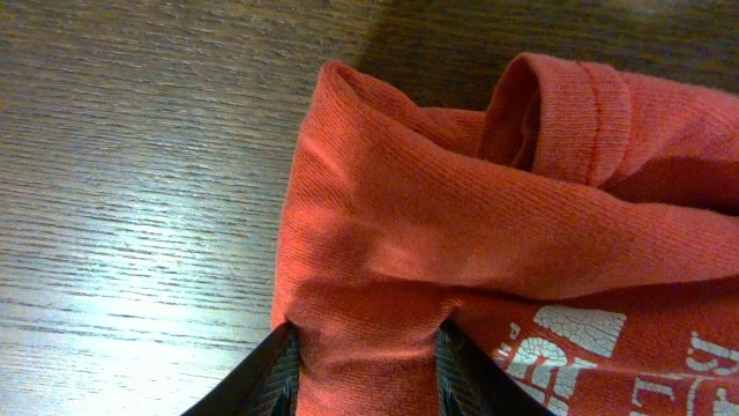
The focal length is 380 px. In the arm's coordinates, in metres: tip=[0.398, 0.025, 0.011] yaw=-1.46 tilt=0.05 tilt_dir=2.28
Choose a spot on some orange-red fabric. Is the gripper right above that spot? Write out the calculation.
Orange-red fabric: pixel (529, 218)
Where the gripper would land: (367, 341)
Error right in the image: about 0.031 m
Error up in the image: about 0.040 m
Image right, in the arm's axes = (cos(yaw), sin(yaw)) = (cos(-1.46), sin(-1.46)) = (0.111, -0.994)
Image up, in the arm's axes = (-sin(yaw), cos(yaw)) = (0.994, 0.111)
Move = error right * image right + error up * image up = 0.031 * (0.111, -0.994) + 0.040 * (0.994, 0.111) = (0.043, -0.026) m
Target = tip + move = (0.398, 0.025) + (0.043, -0.026) = (0.441, -0.001) m
Length of the move = sqrt(0.043^2 + (-0.026)^2) = 0.050 m
Lined up (within 0.02 m)? 0.050 >= 0.02, so no
